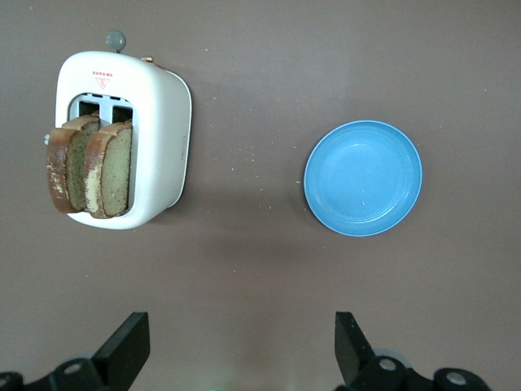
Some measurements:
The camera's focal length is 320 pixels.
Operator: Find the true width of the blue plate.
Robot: 0.200 metres.
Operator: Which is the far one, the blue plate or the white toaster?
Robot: The blue plate.
